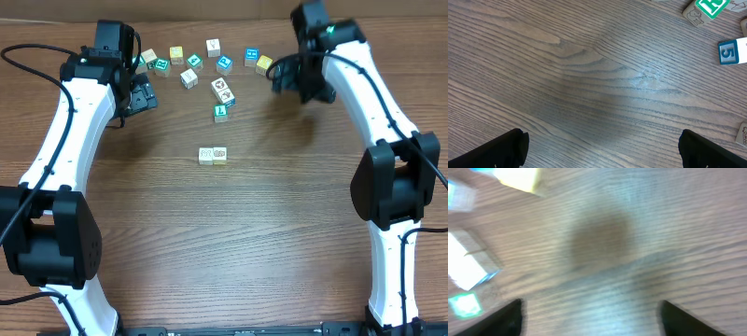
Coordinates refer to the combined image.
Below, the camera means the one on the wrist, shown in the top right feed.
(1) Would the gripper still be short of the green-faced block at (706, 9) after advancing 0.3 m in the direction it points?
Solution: no
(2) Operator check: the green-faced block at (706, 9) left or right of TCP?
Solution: right
